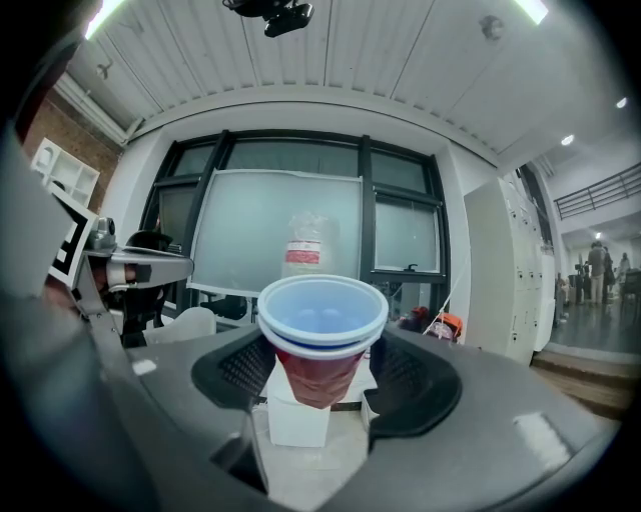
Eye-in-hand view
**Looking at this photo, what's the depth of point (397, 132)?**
Approx. 1.3 m

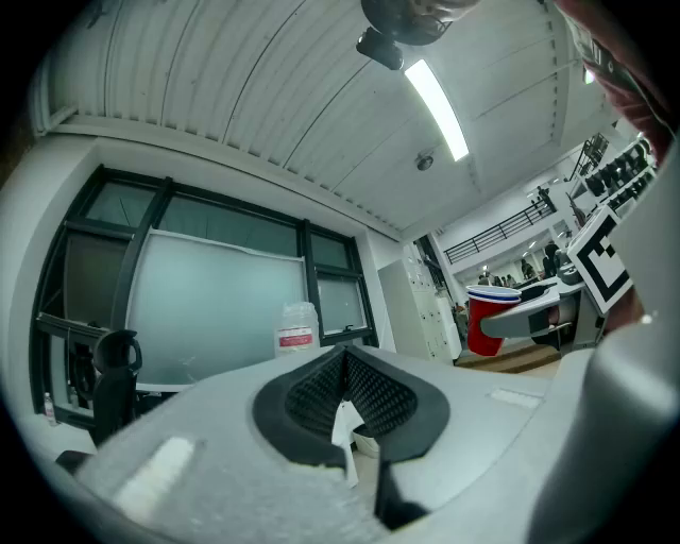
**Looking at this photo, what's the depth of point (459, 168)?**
Approx. 1.8 m

